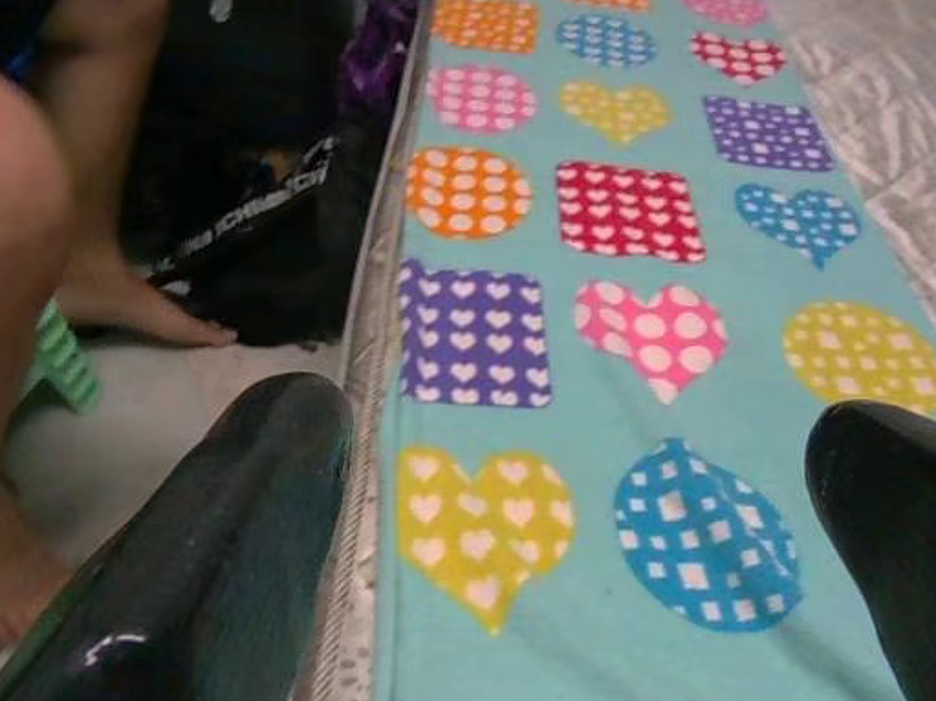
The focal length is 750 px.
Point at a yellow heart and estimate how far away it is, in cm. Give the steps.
Position in the image: (488, 531)
Edges: (407, 449), (546, 571)
Apparent size = sqrt((546 - 407)^2 + (571 - 449)^2) = 185 px
Real size: about 12.3 cm
Depth = focal length * real size / apparent size = 750 * 12.3 / 185 = 49.9 cm
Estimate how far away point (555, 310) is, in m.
0.614
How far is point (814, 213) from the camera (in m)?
0.762
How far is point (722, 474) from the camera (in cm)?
52.1
